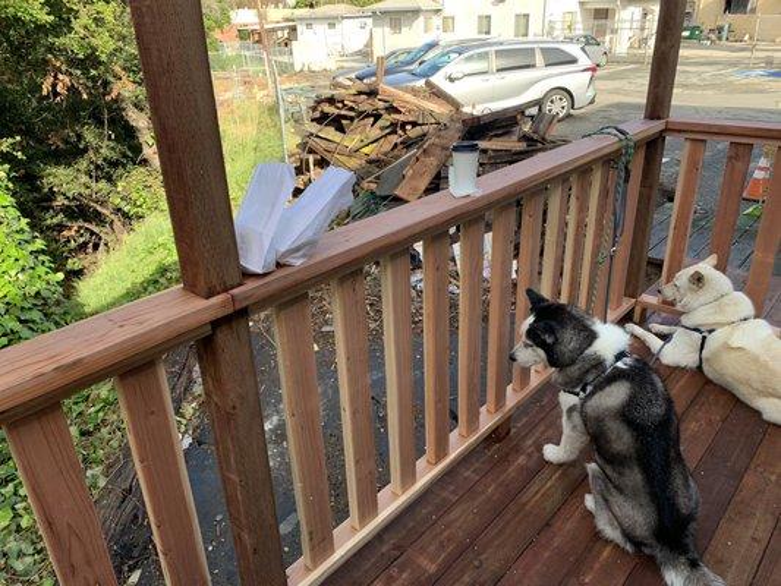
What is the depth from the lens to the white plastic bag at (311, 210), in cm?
129.9
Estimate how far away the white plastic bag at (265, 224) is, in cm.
123.8
